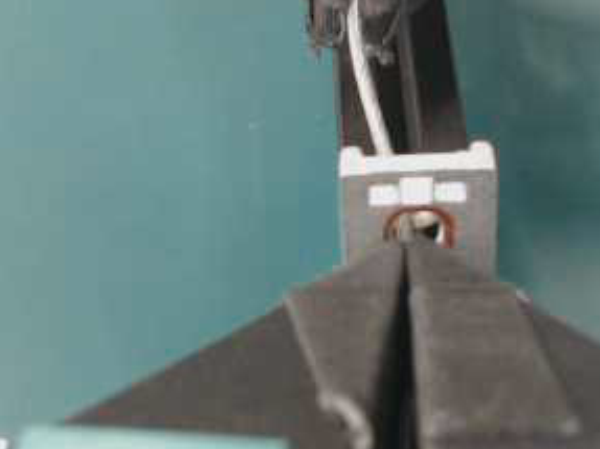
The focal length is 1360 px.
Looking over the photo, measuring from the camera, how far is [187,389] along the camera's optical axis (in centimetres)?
10.4

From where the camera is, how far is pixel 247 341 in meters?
0.12

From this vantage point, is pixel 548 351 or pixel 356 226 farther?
pixel 356 226

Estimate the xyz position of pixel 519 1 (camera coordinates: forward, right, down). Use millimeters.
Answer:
(285, 46, -47)

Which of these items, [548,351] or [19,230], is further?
[19,230]

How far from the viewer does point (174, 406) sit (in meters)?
0.10

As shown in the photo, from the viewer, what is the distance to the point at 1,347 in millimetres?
230

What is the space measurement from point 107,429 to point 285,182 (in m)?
0.16

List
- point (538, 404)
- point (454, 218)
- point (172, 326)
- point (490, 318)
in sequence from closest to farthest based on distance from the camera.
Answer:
point (538, 404), point (490, 318), point (454, 218), point (172, 326)

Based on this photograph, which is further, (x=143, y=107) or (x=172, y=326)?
(x=143, y=107)

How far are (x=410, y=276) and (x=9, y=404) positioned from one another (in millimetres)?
103

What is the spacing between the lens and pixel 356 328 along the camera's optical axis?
120mm

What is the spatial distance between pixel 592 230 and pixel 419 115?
58mm

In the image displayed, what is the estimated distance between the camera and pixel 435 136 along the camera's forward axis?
192mm

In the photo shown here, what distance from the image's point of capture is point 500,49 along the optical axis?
275mm

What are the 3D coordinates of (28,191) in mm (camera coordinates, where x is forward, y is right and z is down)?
(254, -49, -6)

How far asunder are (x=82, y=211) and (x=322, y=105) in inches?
2.00

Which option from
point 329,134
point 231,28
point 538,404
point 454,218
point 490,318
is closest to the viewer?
point 538,404

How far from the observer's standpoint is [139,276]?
0.783ft

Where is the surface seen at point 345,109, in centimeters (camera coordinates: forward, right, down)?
(20.6, 0.7, -1.7)

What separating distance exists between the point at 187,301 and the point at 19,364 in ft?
0.10

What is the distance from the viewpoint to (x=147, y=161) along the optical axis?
25.8 centimetres

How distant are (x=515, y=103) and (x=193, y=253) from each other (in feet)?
0.23
